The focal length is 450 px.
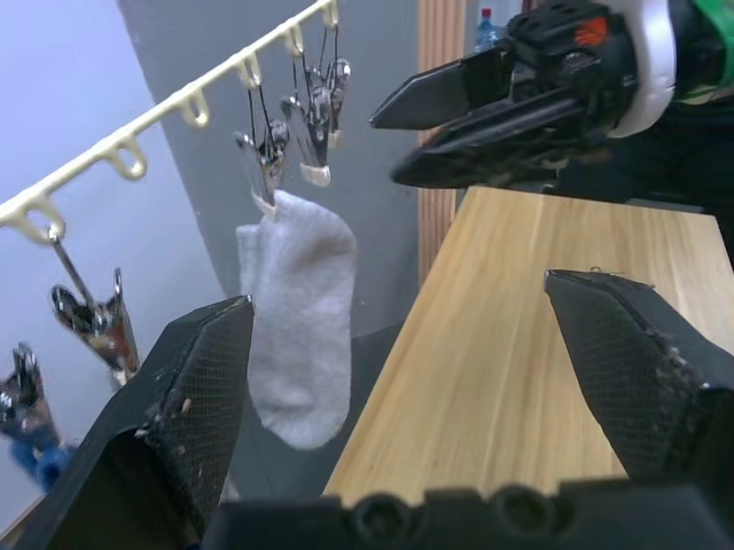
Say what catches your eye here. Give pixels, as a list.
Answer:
- clip hanger (195, 108)

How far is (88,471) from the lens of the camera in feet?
0.187

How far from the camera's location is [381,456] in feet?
1.051

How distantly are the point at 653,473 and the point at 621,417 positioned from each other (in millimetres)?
10

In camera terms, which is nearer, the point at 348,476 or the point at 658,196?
the point at 348,476

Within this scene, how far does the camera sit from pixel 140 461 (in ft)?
0.200

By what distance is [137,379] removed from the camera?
0.069 meters

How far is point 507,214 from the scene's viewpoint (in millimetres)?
573

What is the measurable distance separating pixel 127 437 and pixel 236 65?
0.558 ft

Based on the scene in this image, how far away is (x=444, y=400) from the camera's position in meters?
0.354

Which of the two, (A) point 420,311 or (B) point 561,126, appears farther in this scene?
(A) point 420,311

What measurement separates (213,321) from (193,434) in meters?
0.022

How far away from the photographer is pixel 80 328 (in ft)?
0.530

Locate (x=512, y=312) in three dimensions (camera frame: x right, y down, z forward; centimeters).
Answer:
(13.6, 3.6, 42.8)

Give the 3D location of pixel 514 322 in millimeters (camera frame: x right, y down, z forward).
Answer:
(134, 44, 417)

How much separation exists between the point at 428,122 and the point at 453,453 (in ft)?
0.749

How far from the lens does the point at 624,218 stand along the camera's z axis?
0.555 meters

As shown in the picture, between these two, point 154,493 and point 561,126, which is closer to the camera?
point 154,493
